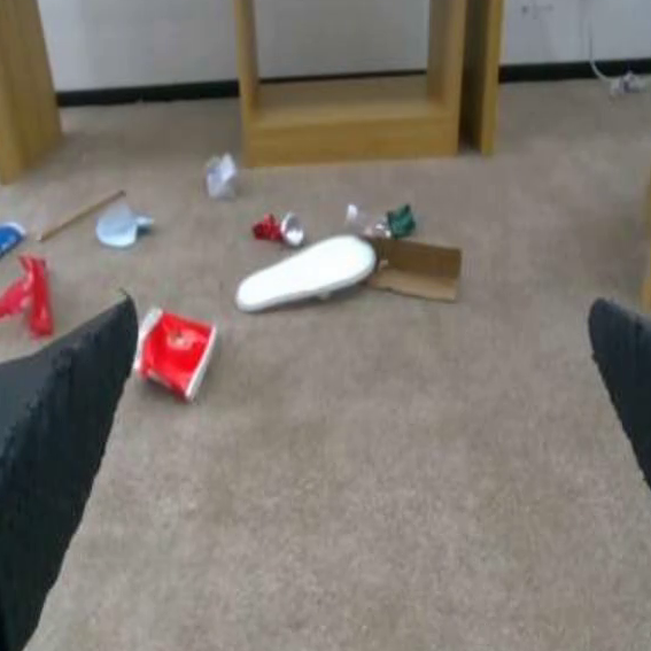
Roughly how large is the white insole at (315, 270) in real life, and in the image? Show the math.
Real size ≈ 25.5 cm
Edge pixels: (237, 298), (373, 250)
Apparent size = √((373 − 237)² + (298 − 250)²) = 144 px
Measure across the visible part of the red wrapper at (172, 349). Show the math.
Real size ≈ 11.0 cm
Edge pixels: (161, 384), (183, 318)
Apparent size = √((183 − 161)² + (384 − 318)²) = 70 px
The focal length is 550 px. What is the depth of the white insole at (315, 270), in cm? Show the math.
Distance = focal length × real size / apparent size = 550 × 25.5 / 144 = 97.4 cm
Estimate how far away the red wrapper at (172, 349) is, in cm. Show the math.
Distance = focal length × real size / apparent size = 550 × 11.0 / 70 = 86.4 cm
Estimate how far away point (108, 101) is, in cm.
205.4
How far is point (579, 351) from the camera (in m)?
0.866
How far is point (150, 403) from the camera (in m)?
0.816
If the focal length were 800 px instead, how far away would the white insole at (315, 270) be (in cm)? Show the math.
Distance = focal length × real size / apparent size = 800 × 25.5 / 144 = 141.7 cm
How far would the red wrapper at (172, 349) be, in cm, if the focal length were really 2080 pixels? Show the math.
Distance = focal length × real size / apparent size = 2080 × 11.0 / 70 = 326.9 cm
